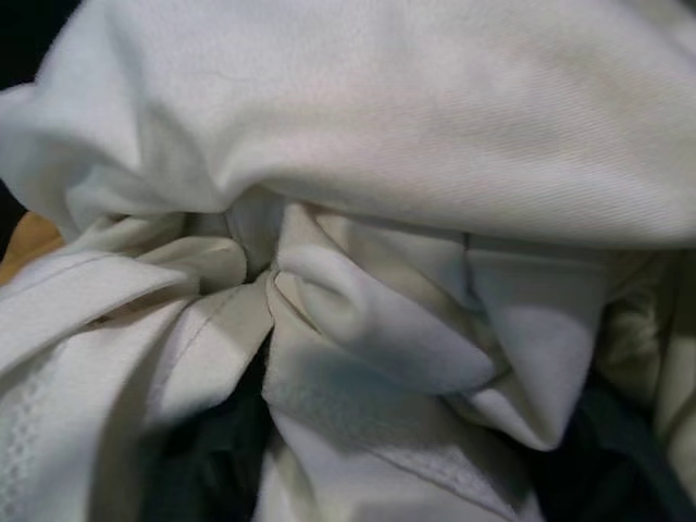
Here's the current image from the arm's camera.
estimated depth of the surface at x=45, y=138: 7.5 cm
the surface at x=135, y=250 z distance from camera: 8.3 cm
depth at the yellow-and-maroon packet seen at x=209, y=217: No yellow-and-maroon packet visible
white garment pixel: x=359, y=218
